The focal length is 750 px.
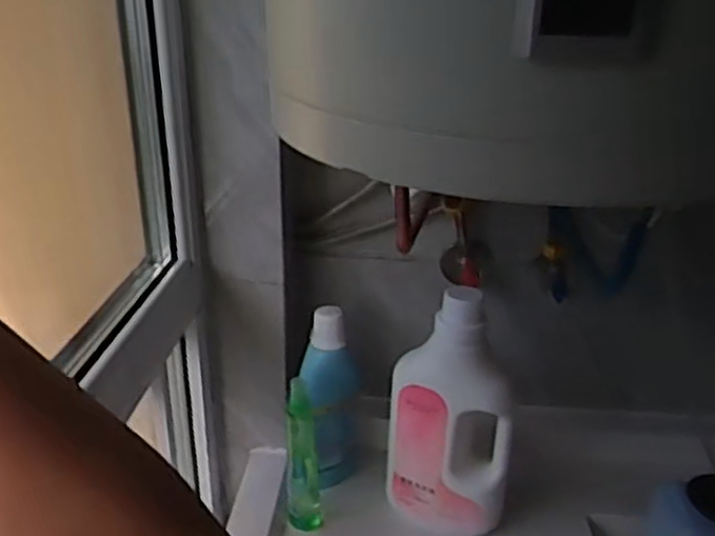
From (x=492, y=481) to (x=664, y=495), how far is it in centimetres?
21.0

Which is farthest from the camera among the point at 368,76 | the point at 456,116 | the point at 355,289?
the point at 355,289

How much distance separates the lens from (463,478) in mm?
878

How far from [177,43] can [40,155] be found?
8.71 inches

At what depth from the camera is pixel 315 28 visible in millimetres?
569

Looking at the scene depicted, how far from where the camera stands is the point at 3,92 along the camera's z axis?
889 millimetres

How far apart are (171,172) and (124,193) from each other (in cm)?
6.3

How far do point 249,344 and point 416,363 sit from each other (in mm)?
246

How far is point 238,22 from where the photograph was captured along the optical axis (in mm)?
839

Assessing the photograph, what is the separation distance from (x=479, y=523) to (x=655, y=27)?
2.084ft

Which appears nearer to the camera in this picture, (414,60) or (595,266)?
(414,60)

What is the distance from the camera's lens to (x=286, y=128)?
1.988 ft

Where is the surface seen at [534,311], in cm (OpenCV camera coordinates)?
(25.3, 6.2, 106.8)

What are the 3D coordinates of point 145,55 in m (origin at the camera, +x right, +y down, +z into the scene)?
(-0.224, -0.225, 0.815)

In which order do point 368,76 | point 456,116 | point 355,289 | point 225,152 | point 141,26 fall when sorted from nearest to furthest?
point 456,116, point 368,76, point 141,26, point 225,152, point 355,289

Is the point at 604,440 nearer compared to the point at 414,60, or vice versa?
the point at 414,60

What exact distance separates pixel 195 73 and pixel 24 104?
0.204 m

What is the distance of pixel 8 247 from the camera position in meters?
0.965

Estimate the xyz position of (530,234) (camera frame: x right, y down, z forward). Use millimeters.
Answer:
(224, -44, 971)

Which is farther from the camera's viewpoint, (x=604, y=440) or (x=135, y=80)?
(x=604, y=440)

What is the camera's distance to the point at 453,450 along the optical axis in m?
0.869

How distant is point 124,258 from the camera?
0.918 meters

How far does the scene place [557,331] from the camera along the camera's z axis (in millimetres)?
1064
